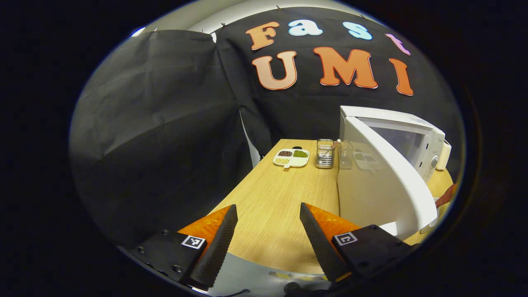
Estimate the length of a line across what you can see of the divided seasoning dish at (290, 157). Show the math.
True size ≈ 15.8 cm
Opposite edges: (273, 158), (308, 158)
Size in pixels = 308 − 273 = 35 px
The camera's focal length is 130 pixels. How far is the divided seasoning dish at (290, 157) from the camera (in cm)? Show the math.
Depth = focal length × true size / size in pixels = 130 × 15.8 / 35 = 58.7 cm
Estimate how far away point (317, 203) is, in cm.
33.3
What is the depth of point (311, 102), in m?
0.731
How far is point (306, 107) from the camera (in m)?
0.763
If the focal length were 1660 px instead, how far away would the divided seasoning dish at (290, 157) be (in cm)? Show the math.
Depth = focal length × true size / size in pixels = 1660 × 15.8 / 35 = 749.4 cm
